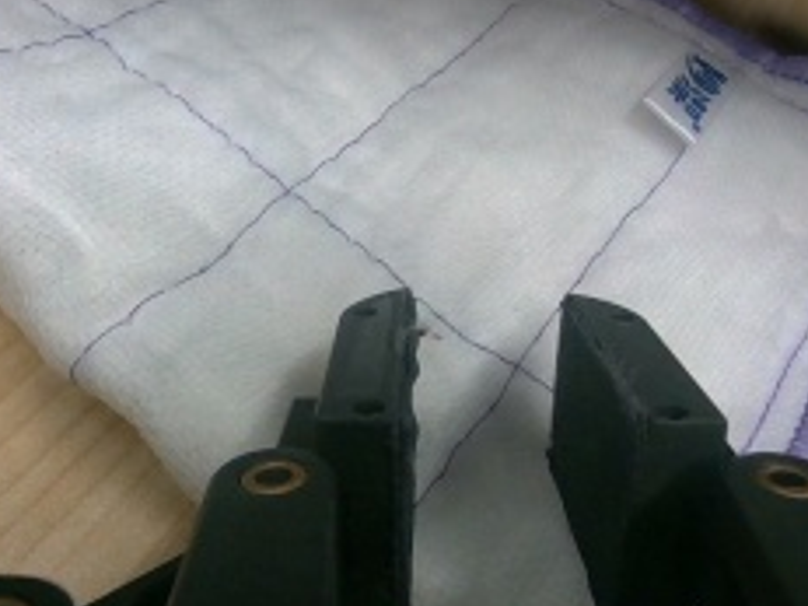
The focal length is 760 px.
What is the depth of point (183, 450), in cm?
8.8
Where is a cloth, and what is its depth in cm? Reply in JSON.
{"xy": [218, 120], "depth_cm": 13.1}
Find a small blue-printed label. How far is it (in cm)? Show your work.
Location: (687, 96)
Edge pixels: (668, 72), (708, 112)
Span in pixels = √((708 − 668)² + (112 − 72)²) = 57 px
Physical span ≈ 1.2 cm
Distance from the camera = focal length × physical span ÷ span in pixels = 760 × 1.2 ÷ 57 = 16.0 cm
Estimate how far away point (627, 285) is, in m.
0.12
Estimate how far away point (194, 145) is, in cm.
11.5
